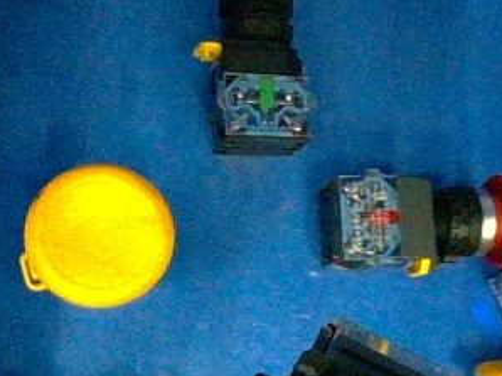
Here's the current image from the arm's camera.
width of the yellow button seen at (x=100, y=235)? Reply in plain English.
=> Around 0.036 meters across.
